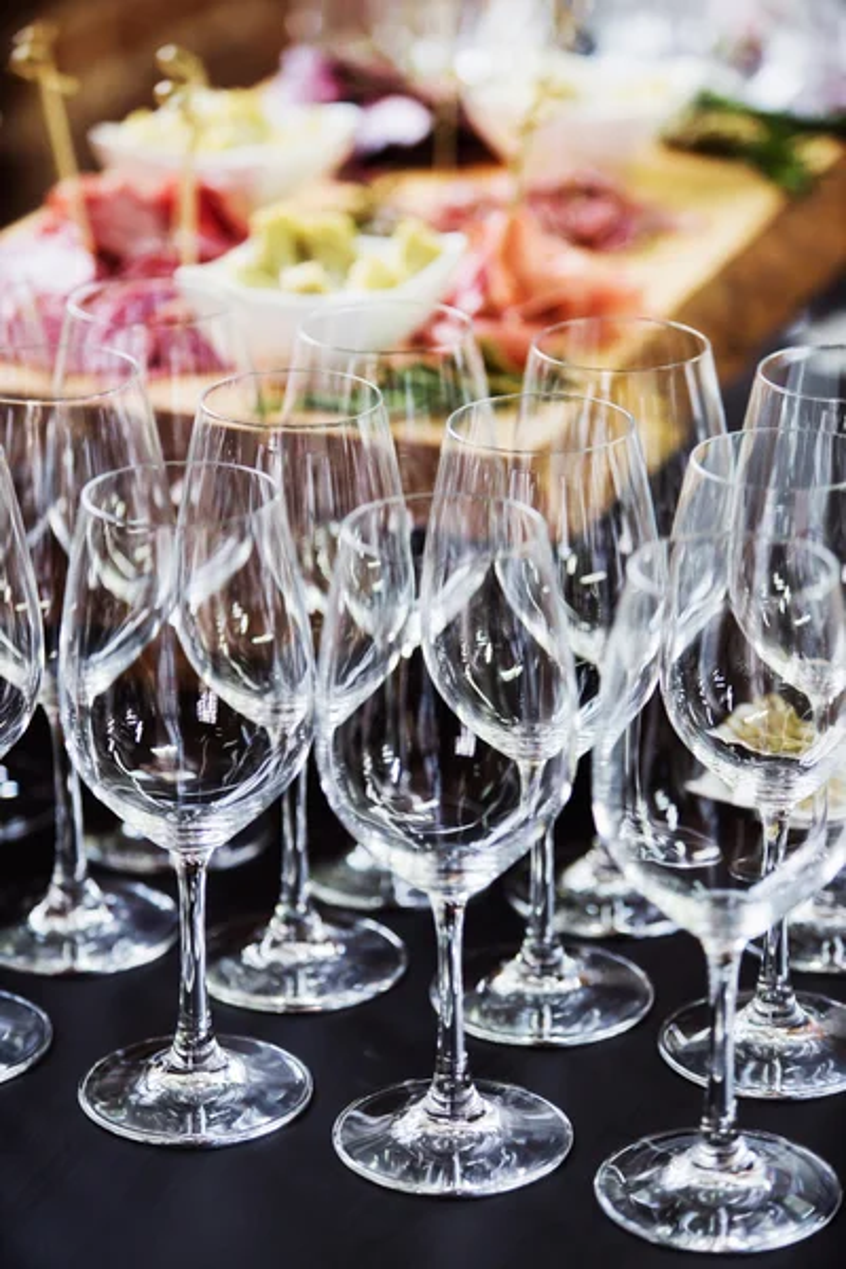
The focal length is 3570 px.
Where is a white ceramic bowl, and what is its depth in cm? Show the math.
Pixel: (292, 309)
Opposite edges: (178, 284), (447, 288)
Size in the image = √((447 − 178)² + (288 − 284)²) = 269 px
Actual size ≈ 11.7 cm
Distance = focal length × actual size ÷ size in the image = 3570 × 11.7 ÷ 269 = 155.3 cm
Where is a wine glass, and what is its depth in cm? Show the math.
Pixel: (445, 787)
Opposite edges: (445, 508), (451, 1193)
Size in the image = √((451 − 445)² + (1193 − 508)²) = 685 px
Actual size ≈ 20.7 cm
Distance = focal length × actual size ÷ size in the image = 3570 × 20.7 ÷ 685 = 107.9 cm
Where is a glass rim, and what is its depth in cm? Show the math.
Pixel: (432, 500)
Opposite edges: (341, 521), (534, 508)
Size in the image = √((534 − 341)² + (521 − 508)²) = 193 px
Actual size ≈ 5.8 cm
Distance = focal length × actual size ÷ size in the image = 3570 × 5.8 ÷ 193 = 107.3 cm
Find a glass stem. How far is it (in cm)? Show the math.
Pixel: (451, 1022)
Opposite edges: (447, 899), (453, 1119)
Size in the image = √((453 − 447)² + (1119 − 899)²) = 220 px
Actual size ≈ 6.8 cm
Distance = focal length × actual size ÷ size in the image = 3570 × 6.8 ÷ 220 = 110.3 cm
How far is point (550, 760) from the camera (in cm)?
104.8
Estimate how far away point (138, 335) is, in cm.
138.3
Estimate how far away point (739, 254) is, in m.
1.808
